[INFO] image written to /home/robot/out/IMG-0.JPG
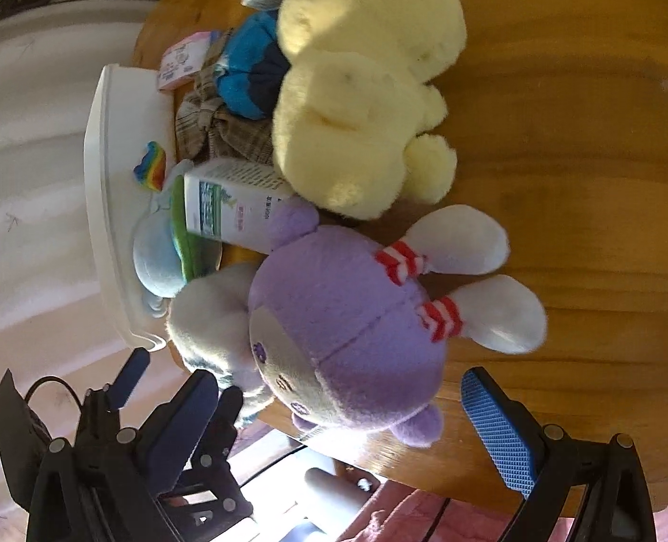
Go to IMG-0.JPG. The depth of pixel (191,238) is 7.1 inches.
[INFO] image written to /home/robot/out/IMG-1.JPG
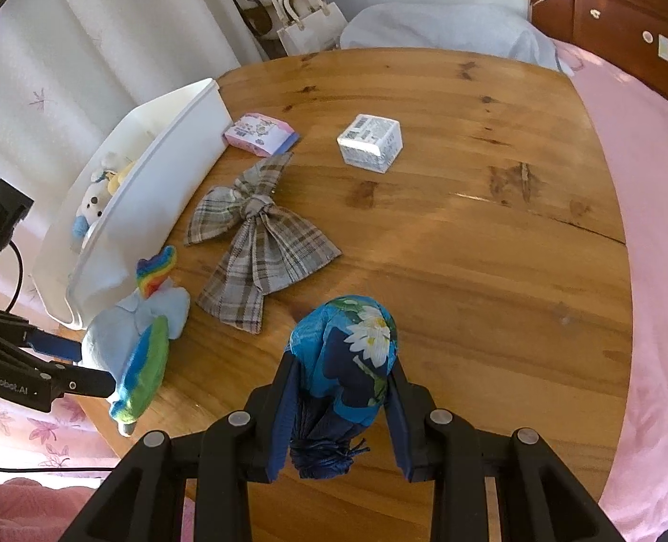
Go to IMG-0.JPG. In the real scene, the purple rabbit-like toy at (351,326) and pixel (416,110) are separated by 3.3 inches, point to point.
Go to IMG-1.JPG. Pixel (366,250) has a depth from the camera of 8.3 inches.
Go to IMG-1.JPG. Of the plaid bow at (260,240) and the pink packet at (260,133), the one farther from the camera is the pink packet.
